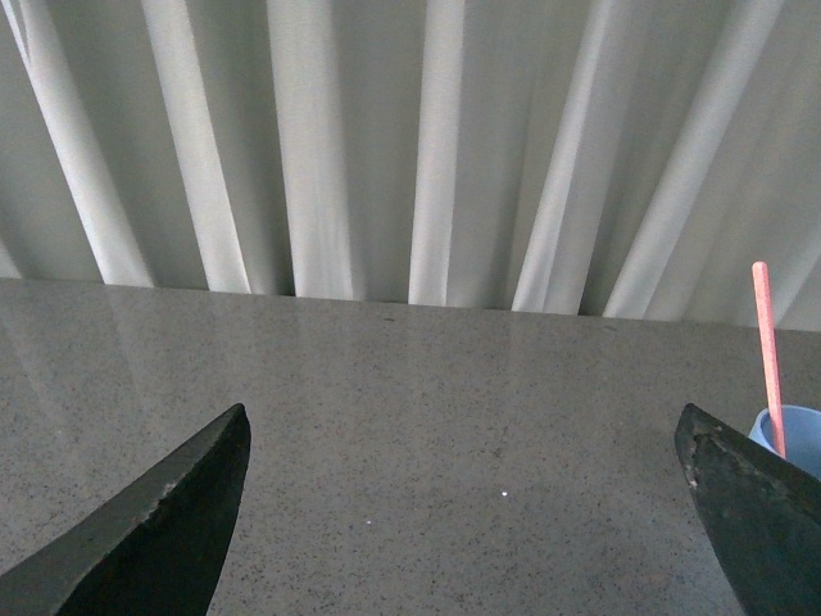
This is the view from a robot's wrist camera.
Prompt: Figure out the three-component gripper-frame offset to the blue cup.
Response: 0.281 m right, 0.186 m down and 0.206 m forward to get there.

